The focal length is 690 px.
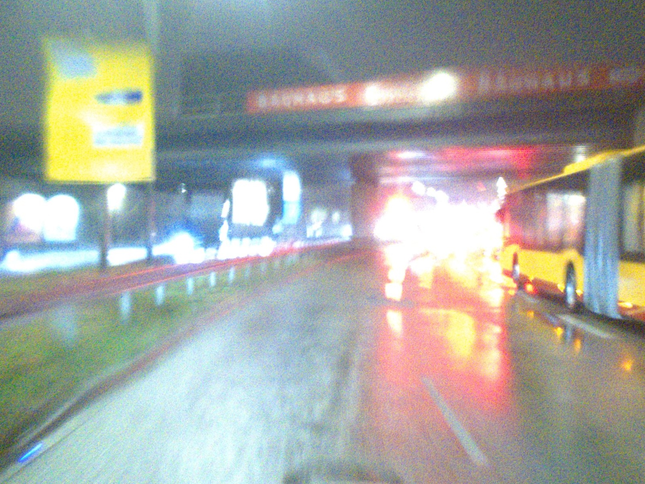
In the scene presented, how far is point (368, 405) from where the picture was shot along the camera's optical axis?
645 centimetres

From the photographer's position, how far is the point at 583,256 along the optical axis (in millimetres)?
13654

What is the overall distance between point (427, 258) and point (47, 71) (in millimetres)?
27201

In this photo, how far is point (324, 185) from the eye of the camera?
29306mm

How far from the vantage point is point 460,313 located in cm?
1440

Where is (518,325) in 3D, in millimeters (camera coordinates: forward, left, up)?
(12253, -3443, -1399)

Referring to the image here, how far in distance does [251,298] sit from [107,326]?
18.2ft

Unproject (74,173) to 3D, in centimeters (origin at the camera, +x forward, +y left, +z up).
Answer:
(1535, 550, 146)

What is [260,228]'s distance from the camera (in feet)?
96.3

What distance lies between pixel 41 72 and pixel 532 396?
12.8m

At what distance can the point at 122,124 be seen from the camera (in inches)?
600

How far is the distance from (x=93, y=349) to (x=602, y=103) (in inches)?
977

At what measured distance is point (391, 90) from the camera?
101 feet

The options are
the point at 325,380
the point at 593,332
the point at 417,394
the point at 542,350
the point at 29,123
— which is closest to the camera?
the point at 417,394

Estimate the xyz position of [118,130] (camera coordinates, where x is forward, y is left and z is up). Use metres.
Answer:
(15.28, 4.51, 2.35)

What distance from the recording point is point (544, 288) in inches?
645

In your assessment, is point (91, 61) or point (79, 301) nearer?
point (79, 301)

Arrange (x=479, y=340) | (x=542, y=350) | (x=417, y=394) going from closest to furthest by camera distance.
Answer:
1. (x=417, y=394)
2. (x=542, y=350)
3. (x=479, y=340)

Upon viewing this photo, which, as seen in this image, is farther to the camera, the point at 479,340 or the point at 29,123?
the point at 29,123

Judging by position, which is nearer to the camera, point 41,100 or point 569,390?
point 569,390

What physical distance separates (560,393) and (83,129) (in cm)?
1196

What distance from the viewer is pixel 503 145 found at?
31.3 m

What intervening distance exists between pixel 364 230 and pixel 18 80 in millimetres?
39385
